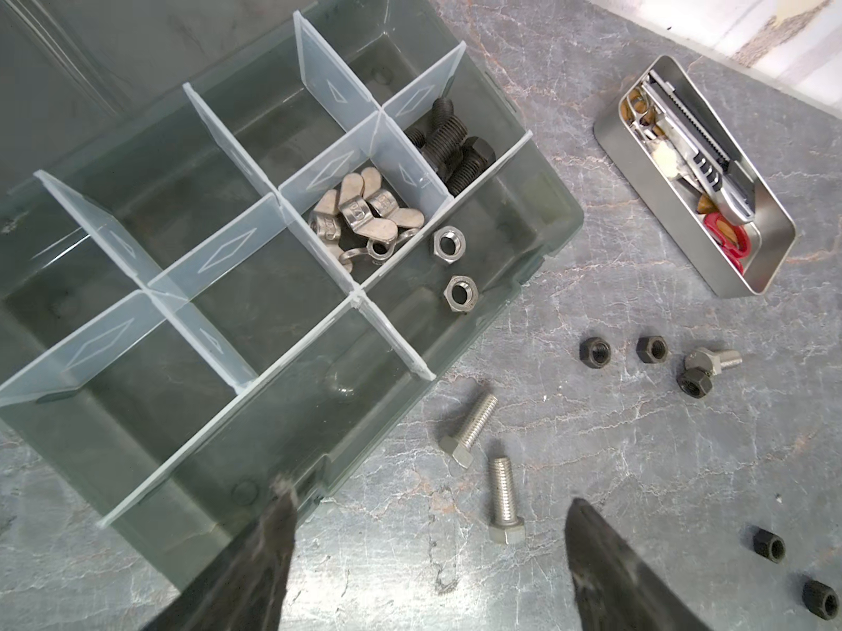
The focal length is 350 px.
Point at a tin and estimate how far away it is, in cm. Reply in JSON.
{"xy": [774, 241], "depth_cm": 33.1}
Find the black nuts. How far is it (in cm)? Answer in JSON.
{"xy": [652, 348], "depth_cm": 30.0}
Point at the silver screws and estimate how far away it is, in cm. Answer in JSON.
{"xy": [503, 500], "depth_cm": 24.2}
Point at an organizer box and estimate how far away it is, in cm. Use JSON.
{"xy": [297, 431], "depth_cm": 22.3}
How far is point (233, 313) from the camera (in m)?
0.218
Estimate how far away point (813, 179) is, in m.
0.382
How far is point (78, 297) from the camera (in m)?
0.198
